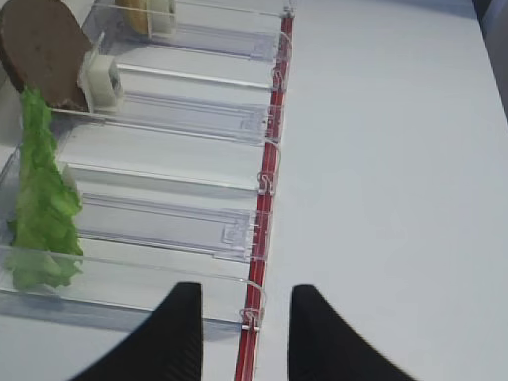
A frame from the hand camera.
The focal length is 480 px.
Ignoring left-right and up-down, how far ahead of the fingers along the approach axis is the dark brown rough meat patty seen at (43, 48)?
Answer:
10.1 inches
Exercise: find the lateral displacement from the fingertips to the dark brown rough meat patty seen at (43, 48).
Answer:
left by 5.7 inches
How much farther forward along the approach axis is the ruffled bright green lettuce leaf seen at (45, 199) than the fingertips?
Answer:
5.2 inches
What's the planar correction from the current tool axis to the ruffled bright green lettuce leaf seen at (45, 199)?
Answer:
left by 4.2 inches, then down by 0.8 inches
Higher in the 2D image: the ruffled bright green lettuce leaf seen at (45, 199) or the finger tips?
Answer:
the ruffled bright green lettuce leaf seen at (45, 199)
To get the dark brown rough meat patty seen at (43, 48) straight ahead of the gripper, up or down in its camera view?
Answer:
up
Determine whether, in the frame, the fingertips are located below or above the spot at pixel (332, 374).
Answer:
above
